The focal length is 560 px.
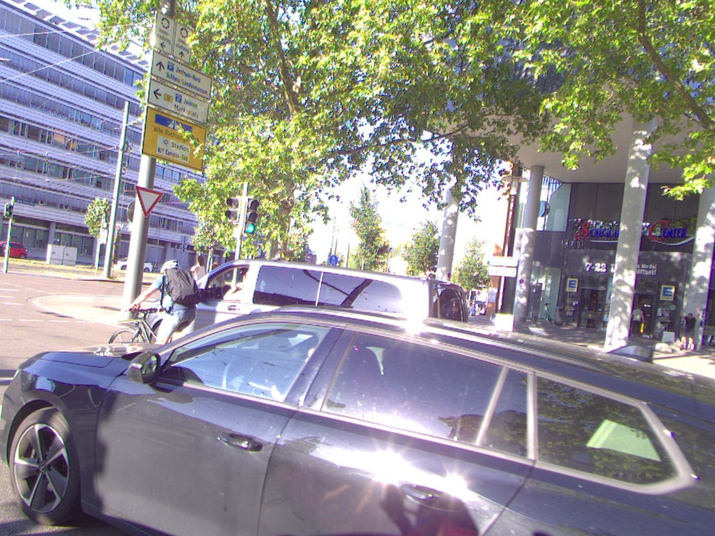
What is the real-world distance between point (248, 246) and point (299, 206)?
2194mm

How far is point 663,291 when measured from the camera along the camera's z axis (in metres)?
32.2

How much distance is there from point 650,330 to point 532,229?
420 inches

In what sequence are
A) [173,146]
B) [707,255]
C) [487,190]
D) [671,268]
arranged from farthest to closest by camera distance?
[671,268] > [707,255] > [487,190] > [173,146]

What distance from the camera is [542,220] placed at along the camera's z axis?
1640 inches

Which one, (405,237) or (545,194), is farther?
(405,237)

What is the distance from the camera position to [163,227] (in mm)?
75931

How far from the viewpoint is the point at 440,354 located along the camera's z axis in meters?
2.33

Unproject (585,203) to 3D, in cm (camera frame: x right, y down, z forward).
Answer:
(1587, -428, 4108)

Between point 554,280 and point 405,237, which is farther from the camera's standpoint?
point 405,237

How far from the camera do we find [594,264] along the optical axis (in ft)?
116

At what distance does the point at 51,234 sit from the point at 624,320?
197ft

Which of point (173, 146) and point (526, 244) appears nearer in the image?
point (173, 146)

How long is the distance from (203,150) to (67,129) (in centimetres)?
5618

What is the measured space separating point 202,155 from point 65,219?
182 ft

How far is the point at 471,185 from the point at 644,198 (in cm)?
832

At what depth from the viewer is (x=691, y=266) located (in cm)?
3184

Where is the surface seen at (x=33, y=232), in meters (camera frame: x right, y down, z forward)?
(-36.64, -3.93, 61.30)

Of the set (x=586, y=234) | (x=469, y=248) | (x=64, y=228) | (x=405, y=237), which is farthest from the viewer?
(x=64, y=228)

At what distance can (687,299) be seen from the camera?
31.8 meters

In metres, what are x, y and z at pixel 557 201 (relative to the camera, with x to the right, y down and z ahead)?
(14.02, -4.54, 41.31)

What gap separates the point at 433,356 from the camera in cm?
237

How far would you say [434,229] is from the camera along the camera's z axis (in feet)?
152
